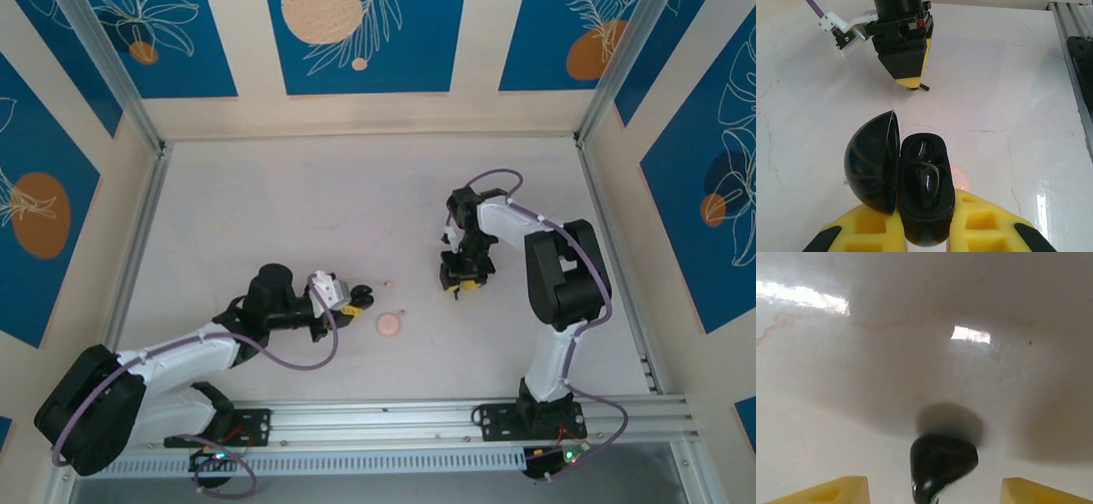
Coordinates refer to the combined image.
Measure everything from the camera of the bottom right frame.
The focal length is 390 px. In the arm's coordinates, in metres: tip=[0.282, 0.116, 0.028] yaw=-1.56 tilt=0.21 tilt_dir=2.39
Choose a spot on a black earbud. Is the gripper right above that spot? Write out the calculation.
Black earbud: pixel (941, 466)
Where the gripper would land: (936, 486)
Error right in the image ≈ 0.001 m
Error up in the image ≈ 0.005 m
Image right, in the arm's axes = (cos(yaw), sin(yaw)) = (cos(-1.56), sin(-1.56)) = (0.011, -1.000)
Image up, in the arm's axes = (-sin(yaw), cos(yaw)) = (1.000, 0.011)
Move = error right × image right + error up × image up = 0.001 × (0.011, -1.000) + 0.005 × (1.000, 0.011) = (0.005, -0.001) m
New position = tip + move = (0.282, 0.116) + (0.005, -0.001) = (0.287, 0.115) m
Length of the move = √(0.005² + (-0.001)²) = 0.005 m
Lined up (within 0.02 m)? 0.005 < 0.02, so yes
